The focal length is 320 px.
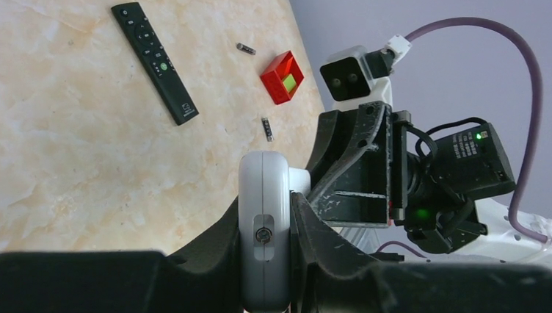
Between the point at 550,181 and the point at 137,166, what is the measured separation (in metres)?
0.788

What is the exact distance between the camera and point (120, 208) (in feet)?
1.056

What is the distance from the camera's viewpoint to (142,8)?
1.303 ft

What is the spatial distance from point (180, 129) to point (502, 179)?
0.348m

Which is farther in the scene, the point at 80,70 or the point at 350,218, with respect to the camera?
the point at 80,70

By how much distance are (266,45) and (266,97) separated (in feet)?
0.377

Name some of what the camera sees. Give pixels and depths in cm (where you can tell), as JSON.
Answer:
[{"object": "black motor housing", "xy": [469, 162], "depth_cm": 27.6}, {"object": "thick grey-purple cable", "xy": [537, 100]}]

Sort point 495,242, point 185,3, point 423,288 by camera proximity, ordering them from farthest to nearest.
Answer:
point 185,3 > point 495,242 > point 423,288

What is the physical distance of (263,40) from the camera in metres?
0.621

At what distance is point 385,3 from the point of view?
0.707 metres

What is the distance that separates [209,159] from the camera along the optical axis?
0.439m

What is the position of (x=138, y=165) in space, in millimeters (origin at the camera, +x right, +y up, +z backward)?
(-153, -10, -348)

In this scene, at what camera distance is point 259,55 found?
59.9cm

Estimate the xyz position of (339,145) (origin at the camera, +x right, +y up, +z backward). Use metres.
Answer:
(0.053, 0.010, -0.268)

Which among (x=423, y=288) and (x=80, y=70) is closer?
(x=423, y=288)

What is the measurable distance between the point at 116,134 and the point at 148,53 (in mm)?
109

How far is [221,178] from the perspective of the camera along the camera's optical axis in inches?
17.68

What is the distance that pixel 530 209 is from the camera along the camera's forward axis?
689 millimetres
